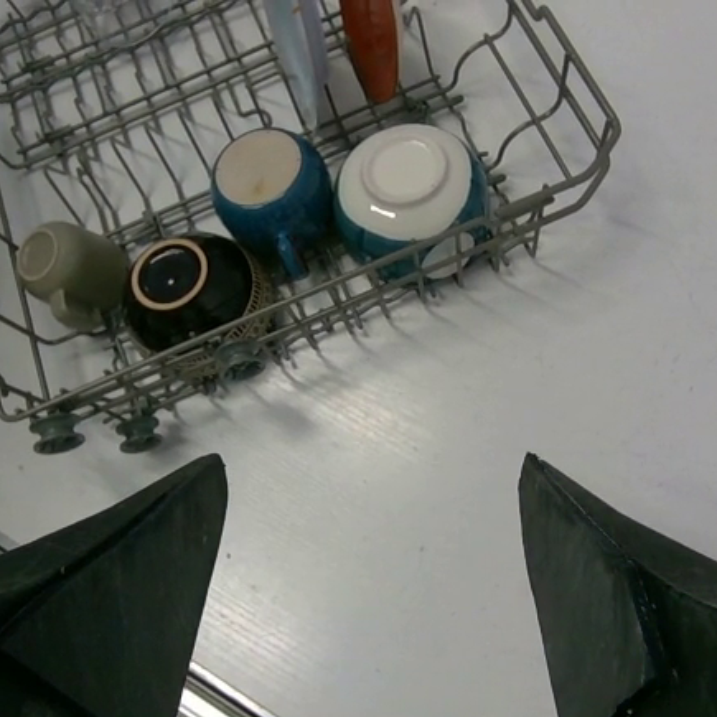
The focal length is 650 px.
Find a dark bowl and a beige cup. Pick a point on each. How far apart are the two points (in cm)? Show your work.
Dark bowl: at (187, 284), depth ≈ 42.7 cm
Beige cup: at (63, 264), depth ≈ 45.8 cm
Offset across the image ≈ 10.1 cm
Depth offset = 45.8 - 42.7 = 3.1 cm
Total distance = sqrt(offset across the image^2 + depth offset^2) = sqrt(10.1^2 + 3.1^2) = 10.6 cm
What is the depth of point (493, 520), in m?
0.431
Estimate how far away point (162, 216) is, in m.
0.528
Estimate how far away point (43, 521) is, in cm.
46.9
